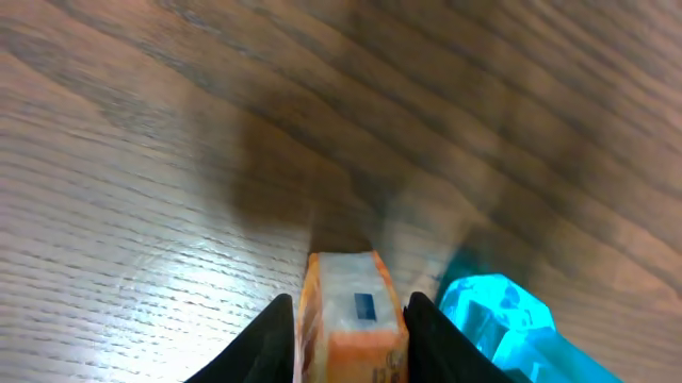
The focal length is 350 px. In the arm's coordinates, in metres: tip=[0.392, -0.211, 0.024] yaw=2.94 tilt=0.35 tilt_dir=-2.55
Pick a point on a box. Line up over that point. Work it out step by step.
Box: at (357, 318)
Going straight down, the gripper lands at: (340, 314)
Gap right in the picture ≈ 0.000 m
Gap up in the picture ≈ 0.009 m
Picture right, in the arm's axes = (cos(yaw), sin(yaw)) = (cos(2.94), sin(2.94)) = (-0.980, 0.200)
Picture up, in the arm's axes = (-sin(yaw), cos(yaw)) = (-0.200, -0.980)
Move = gap right × picture right + gap up × picture up = 0.000 × (-0.980, 0.200) + 0.009 × (-0.200, -0.980) = (-0.002, -0.009) m
New position = tip + move = (0.392, -0.211) + (-0.002, -0.009) = (0.390, -0.220) m
Length of the move = √((-0.002)² + (-0.009)²) = 0.009 m
Lined up before moving (within 0.02 m)? 0.009 < 0.02, so yes
